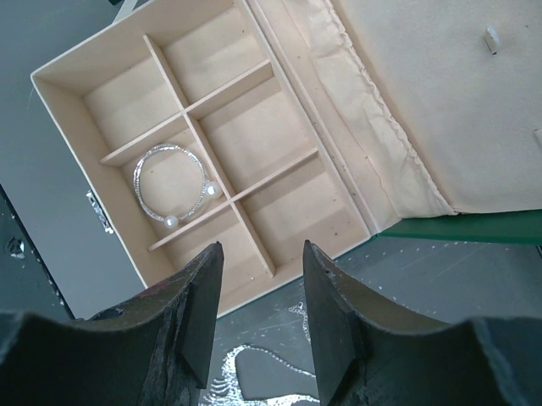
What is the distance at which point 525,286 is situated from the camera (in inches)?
11.33

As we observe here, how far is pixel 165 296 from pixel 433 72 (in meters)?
0.146

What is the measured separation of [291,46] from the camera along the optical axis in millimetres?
229

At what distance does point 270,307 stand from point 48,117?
10.66 inches

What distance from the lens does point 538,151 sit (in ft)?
0.408

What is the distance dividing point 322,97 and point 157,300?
0.617 ft

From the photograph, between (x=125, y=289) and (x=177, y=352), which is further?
(x=125, y=289)

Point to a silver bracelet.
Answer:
(174, 181)

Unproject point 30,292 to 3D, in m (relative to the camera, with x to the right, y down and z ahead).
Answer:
(-0.230, 0.083, 0.314)

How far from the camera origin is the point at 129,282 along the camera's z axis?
309 millimetres

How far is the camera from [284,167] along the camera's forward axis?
261 mm

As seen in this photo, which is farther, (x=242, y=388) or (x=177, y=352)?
(x=242, y=388)

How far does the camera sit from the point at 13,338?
0.032m

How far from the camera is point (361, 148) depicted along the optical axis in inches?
9.22

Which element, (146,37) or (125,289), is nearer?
(146,37)

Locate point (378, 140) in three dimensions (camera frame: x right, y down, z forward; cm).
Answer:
(6.5, -3.9, 20.0)

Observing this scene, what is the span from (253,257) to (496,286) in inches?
8.51

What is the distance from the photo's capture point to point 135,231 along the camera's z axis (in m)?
0.267
